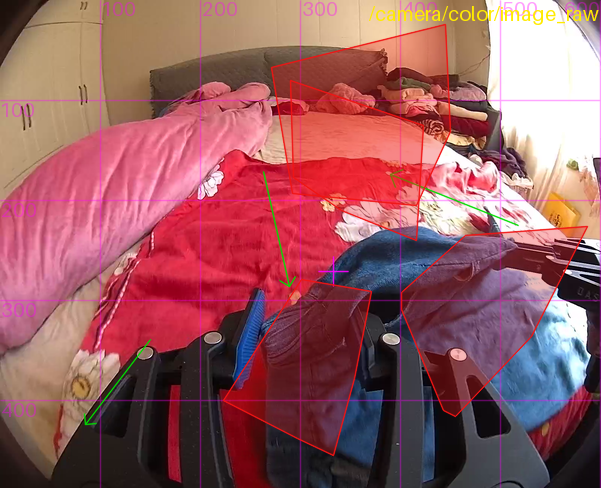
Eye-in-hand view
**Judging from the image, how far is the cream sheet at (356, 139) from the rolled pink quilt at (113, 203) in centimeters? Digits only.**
85.1

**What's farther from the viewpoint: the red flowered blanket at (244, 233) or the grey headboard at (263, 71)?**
grey headboard

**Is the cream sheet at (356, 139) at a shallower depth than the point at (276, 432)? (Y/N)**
N

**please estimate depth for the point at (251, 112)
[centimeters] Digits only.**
91.5

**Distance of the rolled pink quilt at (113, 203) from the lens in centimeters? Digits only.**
27.7

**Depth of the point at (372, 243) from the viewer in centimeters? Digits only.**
12.5

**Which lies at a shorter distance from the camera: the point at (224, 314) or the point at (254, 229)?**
point at (224, 314)

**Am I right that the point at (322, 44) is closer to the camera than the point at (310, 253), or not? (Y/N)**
N

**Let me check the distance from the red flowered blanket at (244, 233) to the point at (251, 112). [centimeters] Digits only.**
84.3

